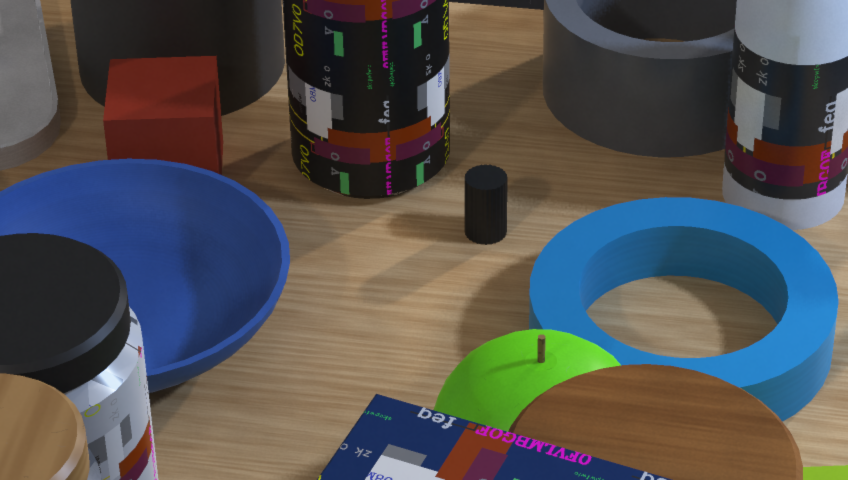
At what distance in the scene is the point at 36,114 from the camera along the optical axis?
1005mm

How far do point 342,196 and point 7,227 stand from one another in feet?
0.442

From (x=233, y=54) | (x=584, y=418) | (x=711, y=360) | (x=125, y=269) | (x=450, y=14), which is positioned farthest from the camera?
(x=450, y=14)

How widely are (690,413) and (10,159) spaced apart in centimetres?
41.6

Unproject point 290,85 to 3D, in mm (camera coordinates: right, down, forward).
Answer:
(-53, -61, 946)

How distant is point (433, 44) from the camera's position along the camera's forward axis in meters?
0.924

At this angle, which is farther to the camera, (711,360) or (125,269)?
(125,269)

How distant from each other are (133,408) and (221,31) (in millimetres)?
292

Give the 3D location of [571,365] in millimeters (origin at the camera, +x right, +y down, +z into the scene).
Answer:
(48, 41, 779)

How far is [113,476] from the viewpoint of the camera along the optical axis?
0.727 metres

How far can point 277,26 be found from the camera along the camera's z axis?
1.014 meters

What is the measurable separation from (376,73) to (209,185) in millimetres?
77

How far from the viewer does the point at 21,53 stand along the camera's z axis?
1.041 meters

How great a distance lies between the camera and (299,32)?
919mm

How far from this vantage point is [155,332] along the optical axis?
35.08 inches

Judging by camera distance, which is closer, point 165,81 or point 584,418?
point 584,418

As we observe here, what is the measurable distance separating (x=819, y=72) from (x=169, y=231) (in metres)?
0.255

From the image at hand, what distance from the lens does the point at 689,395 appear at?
2.144 ft

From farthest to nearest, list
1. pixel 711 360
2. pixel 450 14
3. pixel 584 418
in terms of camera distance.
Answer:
1. pixel 450 14
2. pixel 711 360
3. pixel 584 418

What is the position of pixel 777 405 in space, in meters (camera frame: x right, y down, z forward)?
(0.124, 0.058, 0.846)

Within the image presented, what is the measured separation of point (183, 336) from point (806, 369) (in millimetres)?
228

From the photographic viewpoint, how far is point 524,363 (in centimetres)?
77.8
